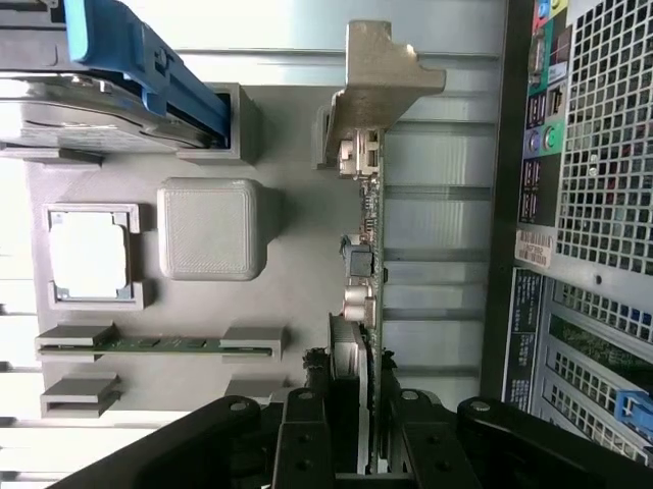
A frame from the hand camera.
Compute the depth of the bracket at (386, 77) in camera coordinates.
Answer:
~0.087 m.
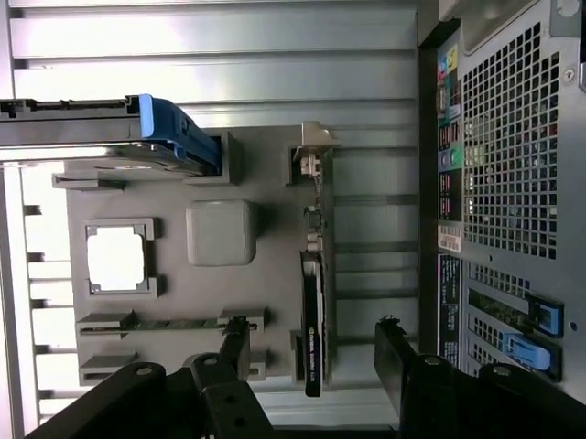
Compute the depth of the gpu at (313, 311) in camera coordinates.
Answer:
~0.222 m.
